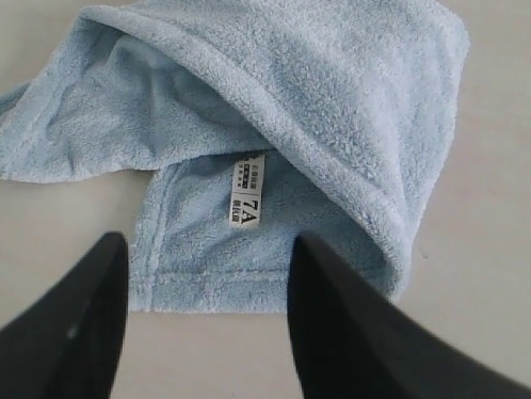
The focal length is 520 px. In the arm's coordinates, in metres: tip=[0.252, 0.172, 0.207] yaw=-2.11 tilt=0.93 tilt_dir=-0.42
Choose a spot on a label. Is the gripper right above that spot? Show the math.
Label: pixel (250, 170)
Spot straight below the gripper: (263, 387)
Offset right in the image ≈ -0.002 m
Offset up in the image ≈ 0.133 m
Image right, in the arm's axes = (cos(yaw), sin(yaw)) = (cos(-2.11), sin(-2.11)) = (-0.513, -0.858)
Image up, in the arm's axes = (-sin(yaw), cos(yaw)) = (0.858, -0.513)
Move = offset right × image right + offset up × image up = -0.002 × (-0.513, -0.858) + 0.133 × (0.858, -0.513) = (0.115, -0.067) m
Target = tip + move = (0.252, 0.172) + (0.115, -0.067) = (0.367, 0.105) m
Distance to move = √(0.115² + (-0.067)²) = 0.133 m
Lined up (within 0.02 m)? 0.133 ≥ 0.02, so no
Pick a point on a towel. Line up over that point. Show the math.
Towel: pixel (283, 84)
Spot straight below the gripper: (263, 387)
Offset right in the image ≈ 0.025 m
Offset up in the image ≈ 0.169 m
Image right, in the arm's axes = (cos(yaw), sin(yaw)) = (cos(-2.11), sin(-2.11)) = (-0.513, -0.858)
Image up, in the arm's axes = (-sin(yaw), cos(yaw)) = (0.858, -0.513)
Move = offset right × image right + offset up × image up = 0.025 × (-0.513, -0.858) + 0.169 × (0.858, -0.513) = (0.132, -0.108) m
Target = tip + move = (0.252, 0.172) + (0.132, -0.108) = (0.384, 0.064) m
Distance to move = √(0.132² + (-0.108)²) = 0.171 m
Lined up before the move (within 0.02 m)? 0.171 ≥ 0.02, so no
